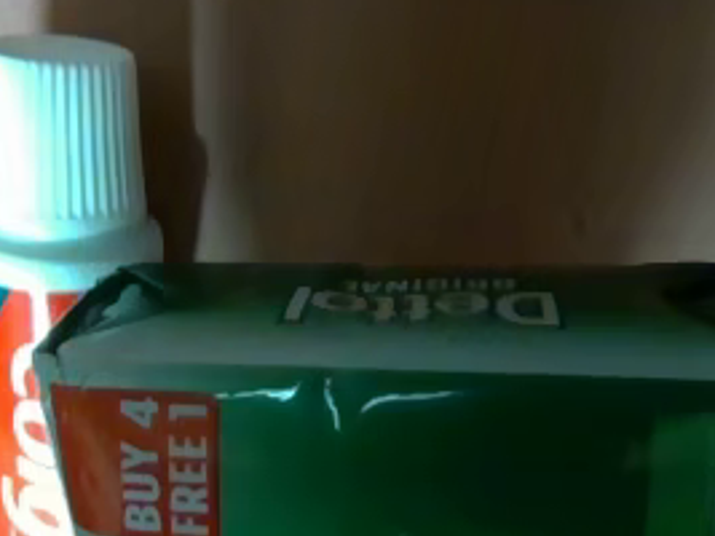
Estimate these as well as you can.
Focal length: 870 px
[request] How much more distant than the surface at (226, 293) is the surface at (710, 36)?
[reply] 29 mm
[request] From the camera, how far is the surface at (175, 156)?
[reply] 108 mm
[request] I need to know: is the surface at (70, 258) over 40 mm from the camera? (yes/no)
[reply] yes
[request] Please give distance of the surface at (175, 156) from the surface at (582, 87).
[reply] 50 mm
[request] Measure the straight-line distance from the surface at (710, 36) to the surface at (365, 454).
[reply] 71 mm
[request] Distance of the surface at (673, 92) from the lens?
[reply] 102 mm
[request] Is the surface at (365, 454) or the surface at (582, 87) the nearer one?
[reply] the surface at (365, 454)
